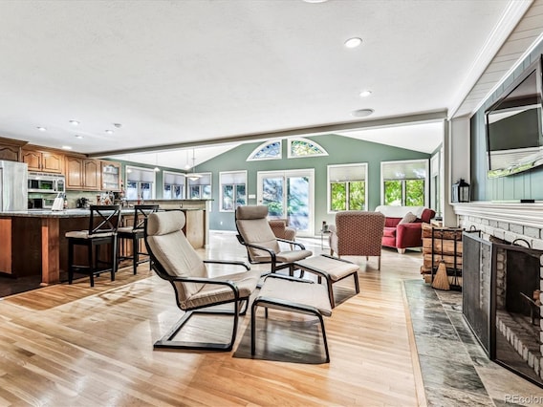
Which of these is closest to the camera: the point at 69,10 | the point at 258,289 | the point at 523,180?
the point at 69,10

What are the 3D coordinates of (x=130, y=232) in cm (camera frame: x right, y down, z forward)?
(-204, 42, 409)

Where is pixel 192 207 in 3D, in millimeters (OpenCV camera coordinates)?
(-1985, 108, 7154)

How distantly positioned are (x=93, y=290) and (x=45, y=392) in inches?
79.1

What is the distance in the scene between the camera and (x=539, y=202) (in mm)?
1885

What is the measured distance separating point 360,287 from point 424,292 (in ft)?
2.35

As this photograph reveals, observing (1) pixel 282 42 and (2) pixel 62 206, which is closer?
(1) pixel 282 42

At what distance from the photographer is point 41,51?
2.43m

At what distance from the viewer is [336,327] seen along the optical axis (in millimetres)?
2519

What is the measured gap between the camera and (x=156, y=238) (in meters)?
2.26

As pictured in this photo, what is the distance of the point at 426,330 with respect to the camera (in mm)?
2494

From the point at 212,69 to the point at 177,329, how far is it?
2.44m

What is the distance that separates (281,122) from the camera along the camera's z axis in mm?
4874

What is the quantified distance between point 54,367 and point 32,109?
3.69 meters

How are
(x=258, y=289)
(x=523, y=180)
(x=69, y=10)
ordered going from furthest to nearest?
(x=258, y=289) > (x=523, y=180) > (x=69, y=10)

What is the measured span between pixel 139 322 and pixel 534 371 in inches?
114

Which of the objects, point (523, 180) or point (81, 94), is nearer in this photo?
point (523, 180)

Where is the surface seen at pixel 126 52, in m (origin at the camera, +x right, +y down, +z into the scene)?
(-1.28, -1.34, 2.50)

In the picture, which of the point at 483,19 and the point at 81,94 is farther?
the point at 81,94

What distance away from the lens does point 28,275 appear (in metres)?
4.04

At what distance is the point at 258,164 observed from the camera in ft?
33.4

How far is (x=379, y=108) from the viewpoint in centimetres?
416

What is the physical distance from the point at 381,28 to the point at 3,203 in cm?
662
